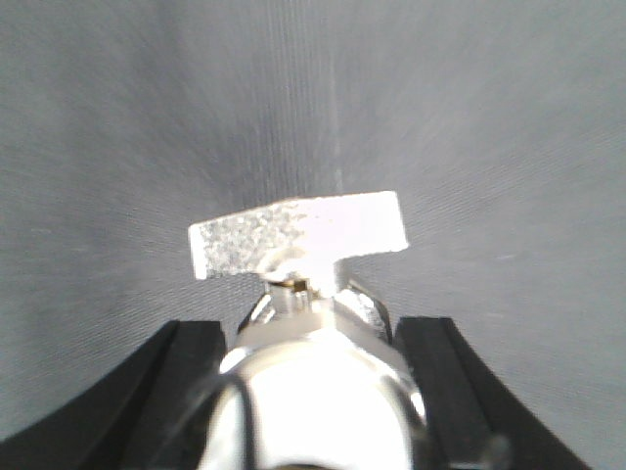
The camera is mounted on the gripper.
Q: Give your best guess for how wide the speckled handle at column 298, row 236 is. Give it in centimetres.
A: 1.3 cm
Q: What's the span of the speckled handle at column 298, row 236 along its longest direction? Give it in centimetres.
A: 5.1 cm
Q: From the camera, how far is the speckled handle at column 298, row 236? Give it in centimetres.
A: 10.2 cm
